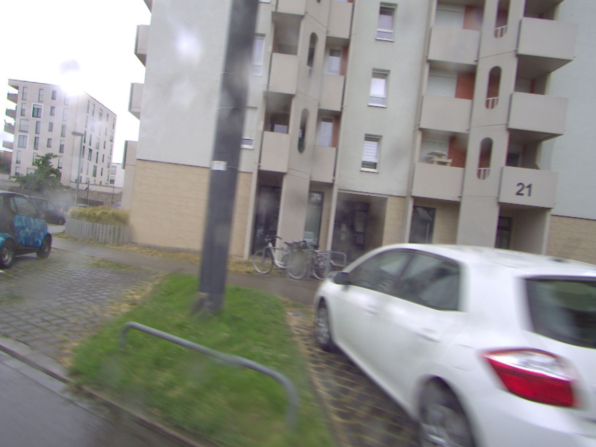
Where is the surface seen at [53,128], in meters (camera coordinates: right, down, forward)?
(-45.40, -16.87, 70.66)

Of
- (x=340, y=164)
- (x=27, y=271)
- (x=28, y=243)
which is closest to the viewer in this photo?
(x=27, y=271)

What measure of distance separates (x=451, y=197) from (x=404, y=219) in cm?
197

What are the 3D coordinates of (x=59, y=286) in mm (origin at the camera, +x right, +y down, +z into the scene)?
(-4244, 1076, 6678)

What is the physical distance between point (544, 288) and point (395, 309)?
122 centimetres

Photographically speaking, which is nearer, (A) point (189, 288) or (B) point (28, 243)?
(A) point (189, 288)

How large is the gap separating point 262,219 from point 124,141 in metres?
7.92

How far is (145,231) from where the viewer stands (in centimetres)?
1452

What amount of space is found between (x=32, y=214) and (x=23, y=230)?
46 cm

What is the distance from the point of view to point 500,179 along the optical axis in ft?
50.5

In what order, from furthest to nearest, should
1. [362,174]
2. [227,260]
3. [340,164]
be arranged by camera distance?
1. [362,174]
2. [340,164]
3. [227,260]

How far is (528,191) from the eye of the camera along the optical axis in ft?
49.9

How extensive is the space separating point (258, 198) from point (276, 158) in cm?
195

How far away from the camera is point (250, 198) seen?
14780 mm

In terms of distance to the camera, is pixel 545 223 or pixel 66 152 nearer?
pixel 545 223

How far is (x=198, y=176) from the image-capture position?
14667 millimetres

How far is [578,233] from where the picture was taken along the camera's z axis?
57.2ft

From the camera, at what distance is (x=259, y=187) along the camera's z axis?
602 inches

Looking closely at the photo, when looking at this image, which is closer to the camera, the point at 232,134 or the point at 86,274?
the point at 232,134

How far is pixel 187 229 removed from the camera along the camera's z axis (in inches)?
576

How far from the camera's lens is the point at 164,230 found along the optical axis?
47.8 ft

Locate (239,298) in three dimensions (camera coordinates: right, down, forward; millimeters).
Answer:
(-1032, 1280, 6838)

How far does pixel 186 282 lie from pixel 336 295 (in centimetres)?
394
